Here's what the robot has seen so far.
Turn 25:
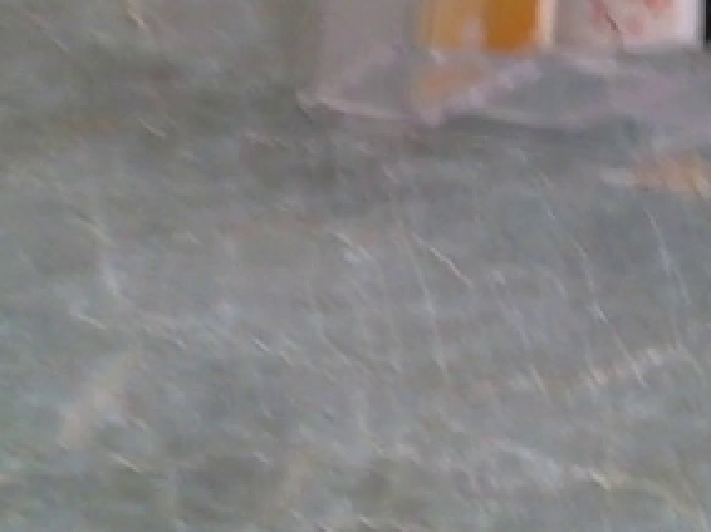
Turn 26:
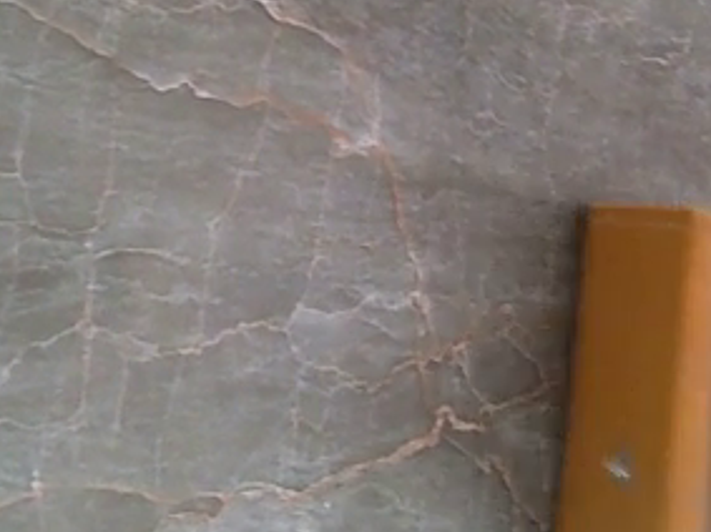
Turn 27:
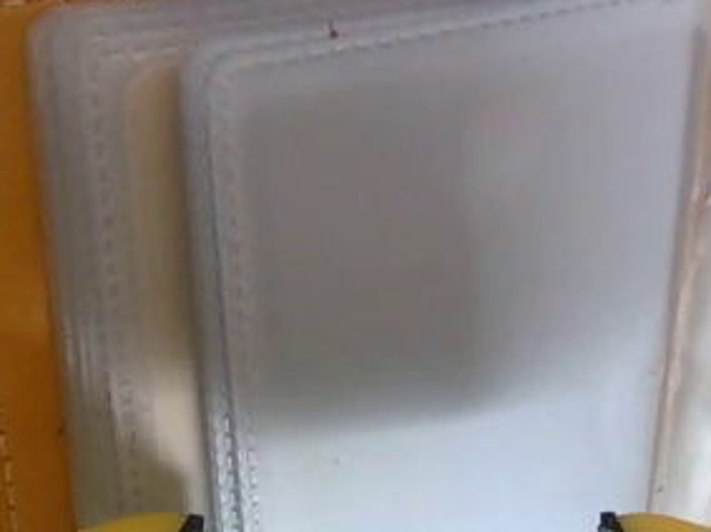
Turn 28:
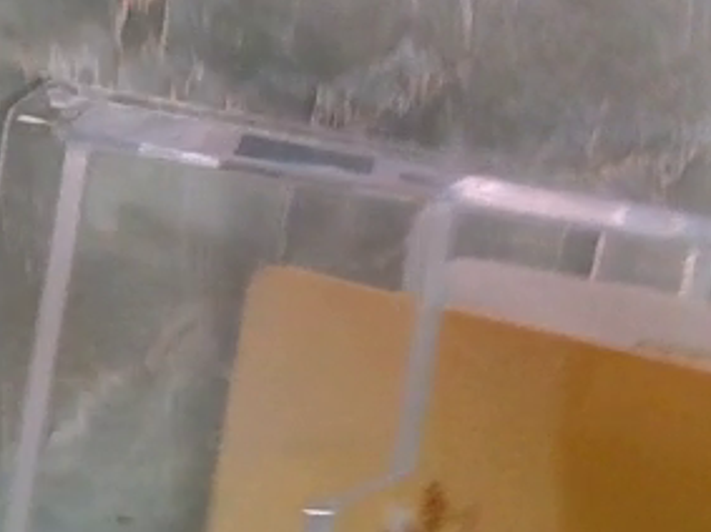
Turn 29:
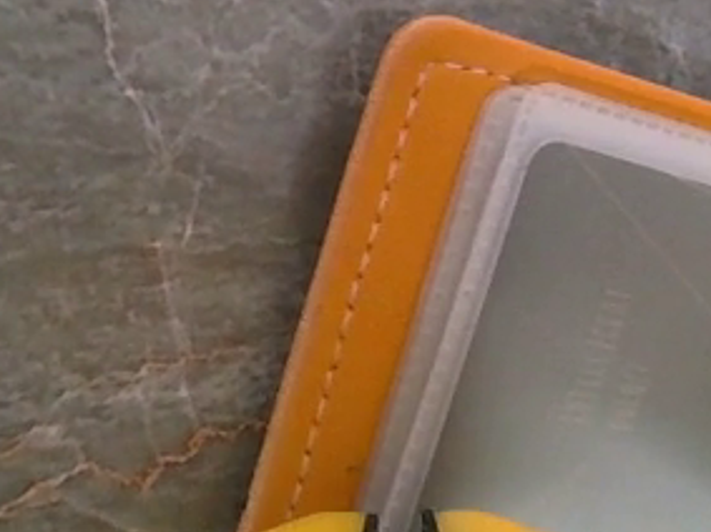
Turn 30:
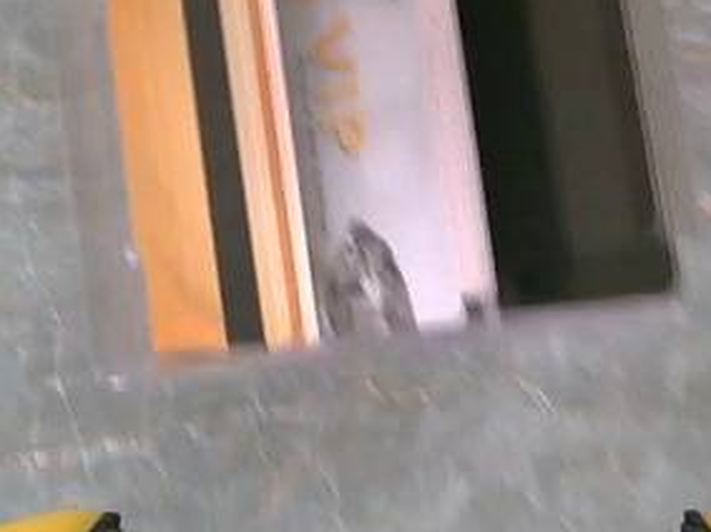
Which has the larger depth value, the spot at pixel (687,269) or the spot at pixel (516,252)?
It would be the spot at pixel (687,269).
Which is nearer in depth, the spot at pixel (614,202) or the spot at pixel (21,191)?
That would be the spot at pixel (614,202).
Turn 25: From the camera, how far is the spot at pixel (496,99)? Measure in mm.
I'd say 266 mm.
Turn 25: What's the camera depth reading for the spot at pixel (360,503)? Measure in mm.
Roughly 244 mm from the viewpoint.
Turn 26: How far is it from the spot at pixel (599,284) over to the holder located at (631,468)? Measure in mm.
Close to 43 mm.
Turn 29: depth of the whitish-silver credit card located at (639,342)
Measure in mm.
105 mm or so.
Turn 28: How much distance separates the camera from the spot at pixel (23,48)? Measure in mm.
Estimated at 99 mm.
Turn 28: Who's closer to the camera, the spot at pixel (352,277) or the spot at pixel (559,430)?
The nearer one is the spot at pixel (559,430).
